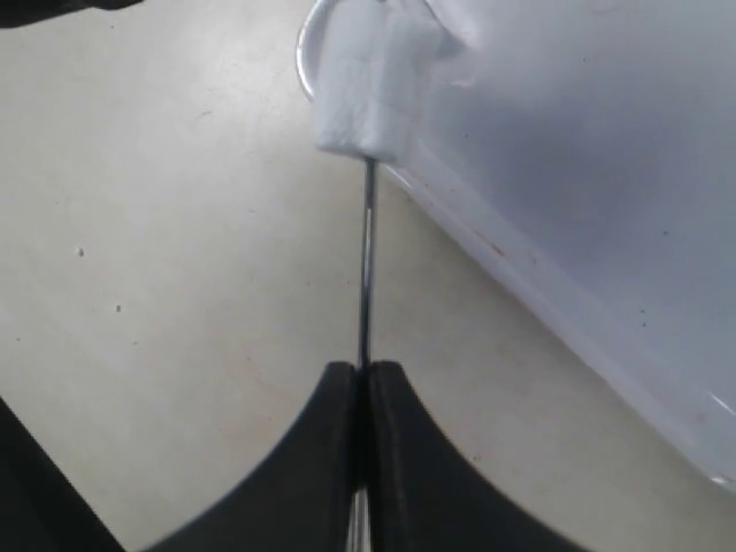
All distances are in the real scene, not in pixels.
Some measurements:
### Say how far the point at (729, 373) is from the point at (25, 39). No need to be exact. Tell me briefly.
434 millimeters or so.

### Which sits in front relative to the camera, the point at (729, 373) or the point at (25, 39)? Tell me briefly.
That's the point at (729, 373).

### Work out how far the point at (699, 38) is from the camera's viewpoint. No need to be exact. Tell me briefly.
It's 192 millimeters away.

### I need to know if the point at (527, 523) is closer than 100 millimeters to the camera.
Yes.

